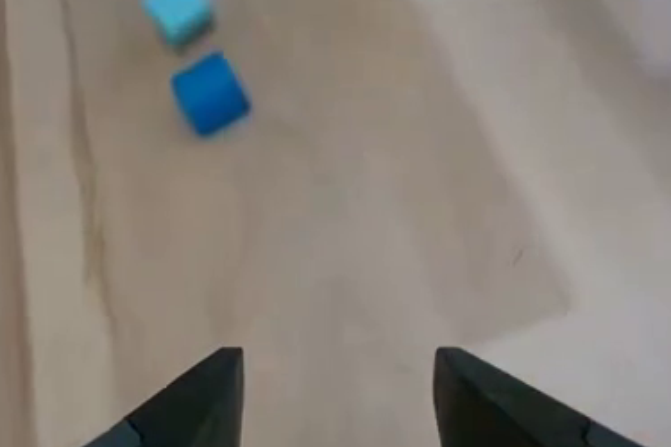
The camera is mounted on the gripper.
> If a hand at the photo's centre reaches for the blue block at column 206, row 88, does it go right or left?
Left.
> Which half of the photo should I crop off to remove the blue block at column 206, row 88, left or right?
Left.
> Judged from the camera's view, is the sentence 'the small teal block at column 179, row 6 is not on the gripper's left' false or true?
False.
